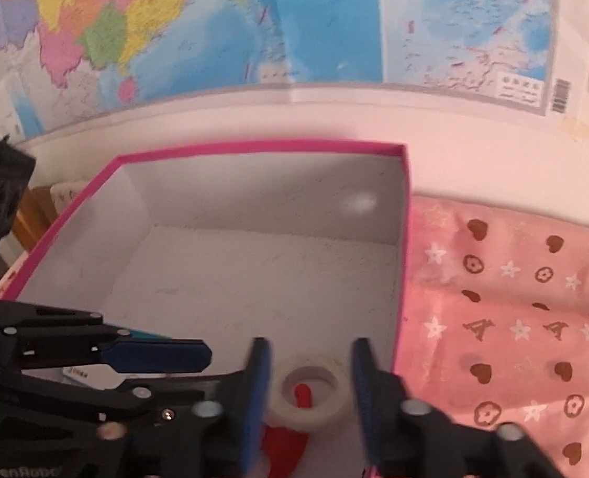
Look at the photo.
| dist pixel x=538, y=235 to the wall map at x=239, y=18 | 313 mm |
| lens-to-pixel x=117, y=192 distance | 313 mm |
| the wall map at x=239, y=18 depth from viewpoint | 220 mm |
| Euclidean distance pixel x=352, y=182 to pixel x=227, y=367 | 176 mm |
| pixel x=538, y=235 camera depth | 221 mm |
